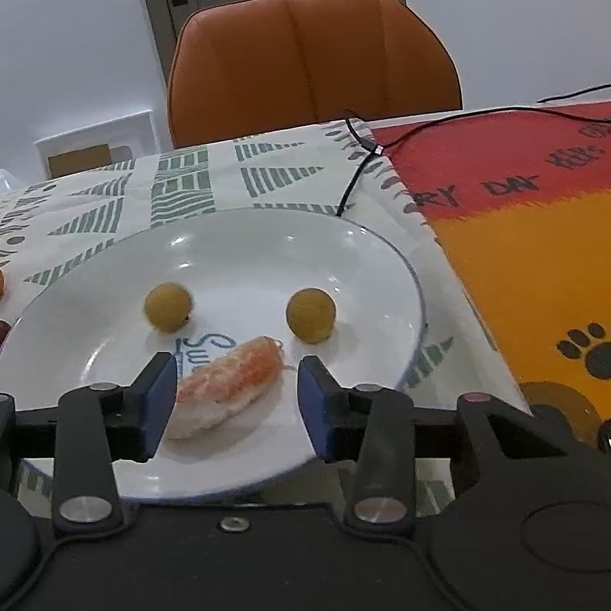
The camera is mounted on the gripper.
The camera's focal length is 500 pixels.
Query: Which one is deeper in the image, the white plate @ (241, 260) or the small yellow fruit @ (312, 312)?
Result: white plate
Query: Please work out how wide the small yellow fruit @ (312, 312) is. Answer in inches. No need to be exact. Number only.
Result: 1
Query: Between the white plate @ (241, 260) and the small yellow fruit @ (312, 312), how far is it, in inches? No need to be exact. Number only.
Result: 3
